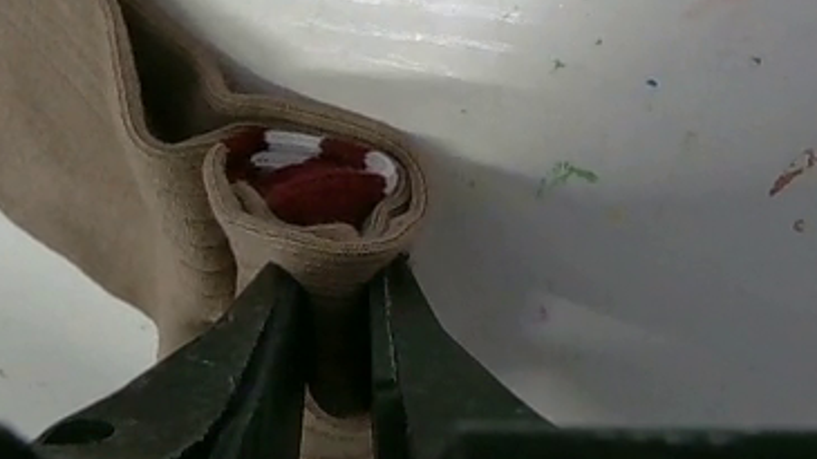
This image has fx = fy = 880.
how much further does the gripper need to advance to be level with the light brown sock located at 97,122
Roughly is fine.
The light brown sock located at 97,122: 4 centimetres.

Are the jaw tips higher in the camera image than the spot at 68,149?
No.

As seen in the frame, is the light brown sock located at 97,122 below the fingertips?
No.

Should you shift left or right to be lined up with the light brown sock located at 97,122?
Left, that's it.

